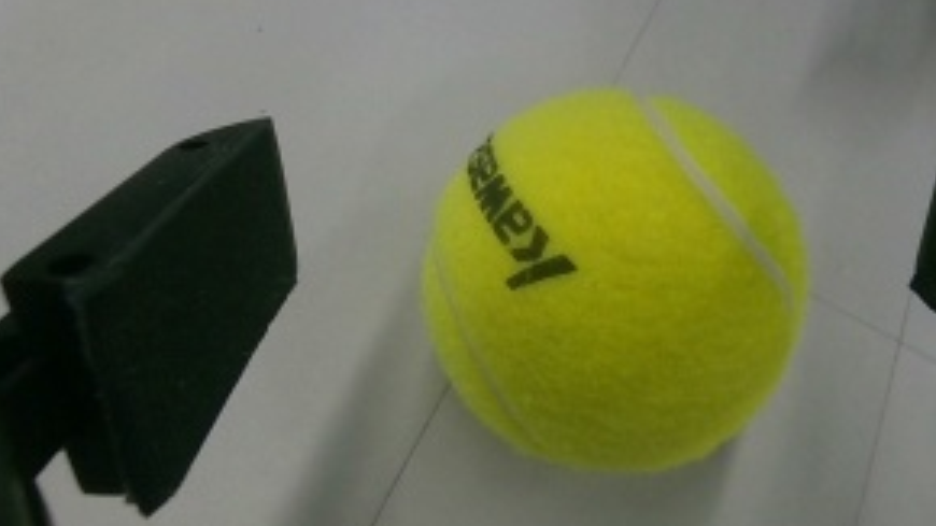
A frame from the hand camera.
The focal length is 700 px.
Not the length, the width: how wide is the yellow-green tennis ball? Answer: 0.060 m
Find the distance between the yellow-green tennis ball and the camera. Answer: 0.095 m
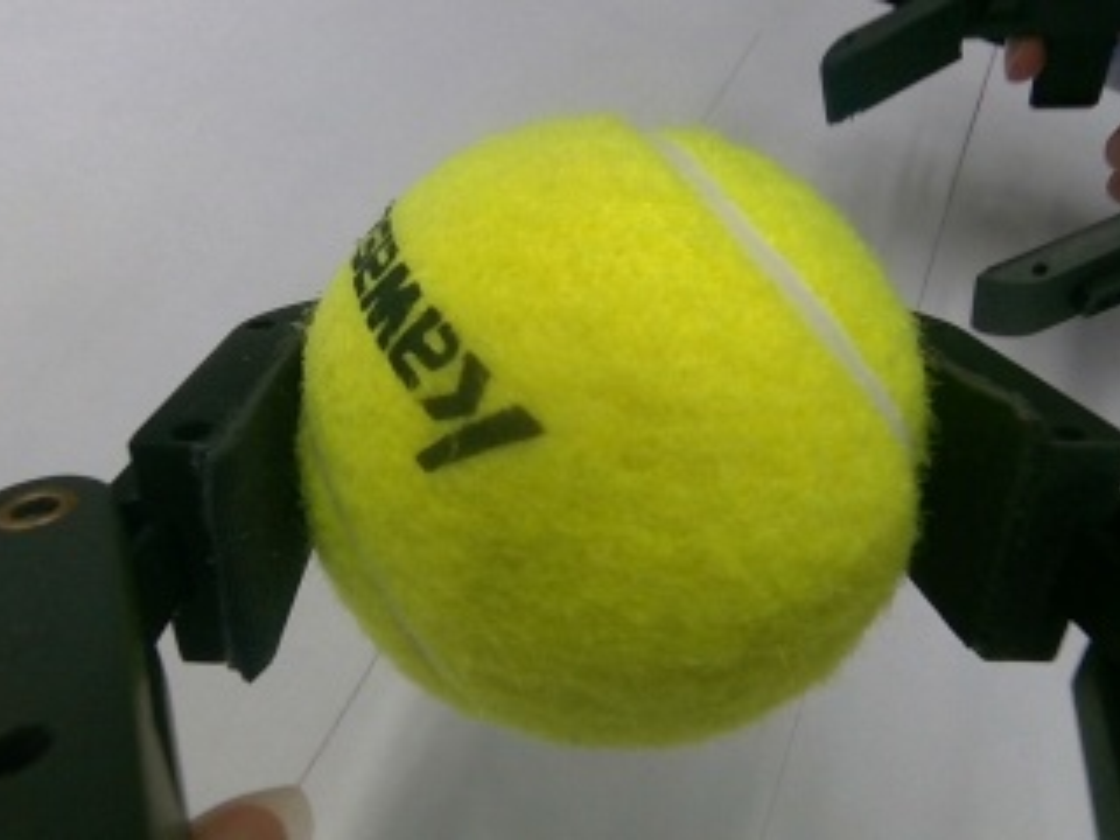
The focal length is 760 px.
Find the distance between the yellow-green tennis ball and the camera. Answer: 0.050 m
